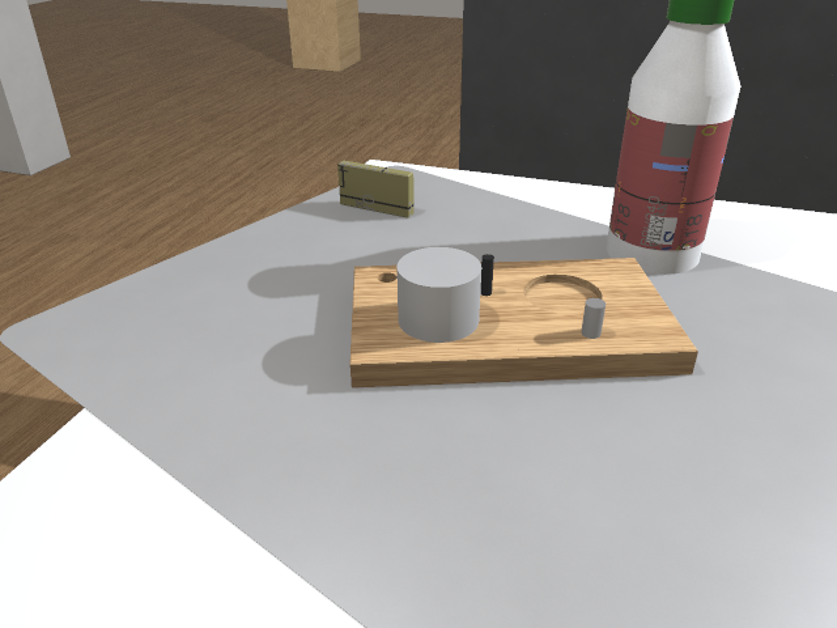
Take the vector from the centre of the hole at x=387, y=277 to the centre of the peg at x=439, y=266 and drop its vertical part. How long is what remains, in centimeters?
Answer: 4.9 centimeters
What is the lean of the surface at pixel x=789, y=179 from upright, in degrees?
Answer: 0 degrees
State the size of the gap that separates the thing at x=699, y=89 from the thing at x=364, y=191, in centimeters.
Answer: 12.6 centimeters
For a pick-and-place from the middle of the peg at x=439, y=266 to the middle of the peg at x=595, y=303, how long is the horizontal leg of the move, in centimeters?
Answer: 7.1 centimeters
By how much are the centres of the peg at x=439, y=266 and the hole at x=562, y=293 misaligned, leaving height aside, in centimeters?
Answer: 6.8 centimeters
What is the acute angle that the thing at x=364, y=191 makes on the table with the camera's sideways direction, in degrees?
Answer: 26 degrees
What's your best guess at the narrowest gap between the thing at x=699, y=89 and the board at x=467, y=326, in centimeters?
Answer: 1.1 centimeters
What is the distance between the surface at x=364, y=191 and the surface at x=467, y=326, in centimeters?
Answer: 18.2 centimeters
